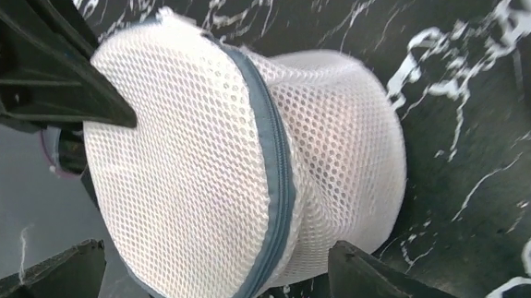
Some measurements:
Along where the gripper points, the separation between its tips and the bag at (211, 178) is 51 mm.
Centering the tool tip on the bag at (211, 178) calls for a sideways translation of 2 mm left.
